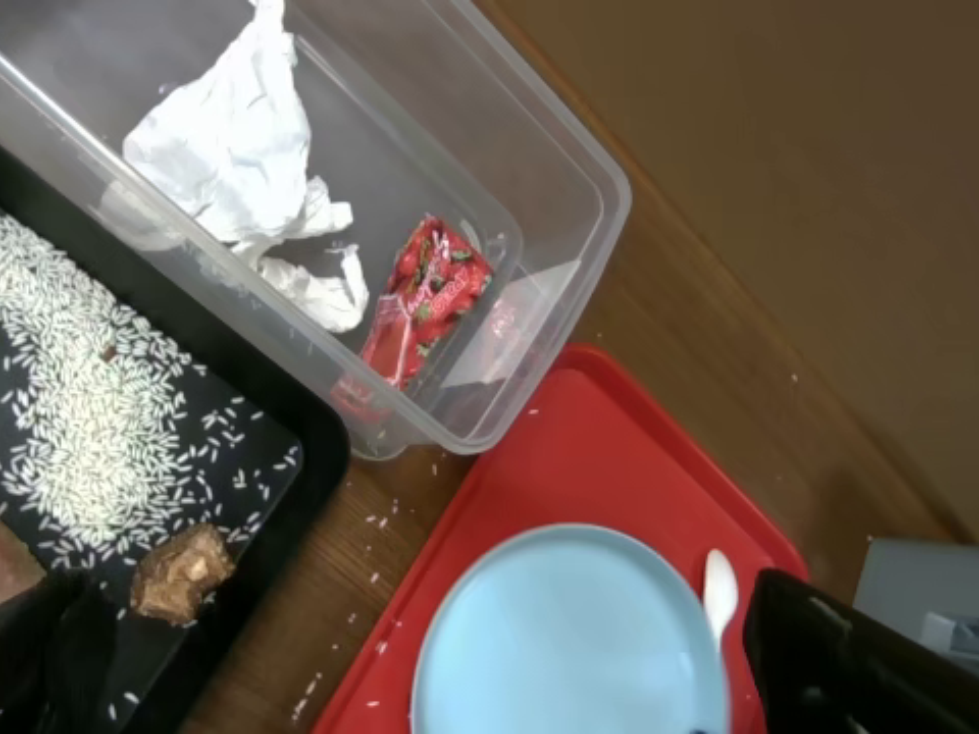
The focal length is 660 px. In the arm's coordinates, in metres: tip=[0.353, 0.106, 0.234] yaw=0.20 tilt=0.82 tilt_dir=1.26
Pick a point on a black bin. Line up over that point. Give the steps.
Black bin: pixel (284, 459)
Going straight down, the gripper lands at: (188, 553)
Error right in the image: about 0.046 m
Error up in the image: about 0.046 m
Image right, in the arm's axes = (cos(yaw), sin(yaw)) = (cos(0.20), sin(0.20)) = (0.980, 0.199)
Image up, in the arm's axes = (-sin(yaw), cos(yaw)) = (-0.199, 0.980)
Move = error right * image right + error up * image up = 0.046 * (0.980, 0.199) + 0.046 * (-0.199, 0.980) = (0.036, 0.054) m
New position = tip + move = (0.353, 0.106) + (0.036, 0.054) = (0.389, 0.160) m
Distance to move = sqrt(0.036^2 + 0.054^2) = 0.065 m
Lined up before the move (within 0.02 m)? 0.065 >= 0.02, so no
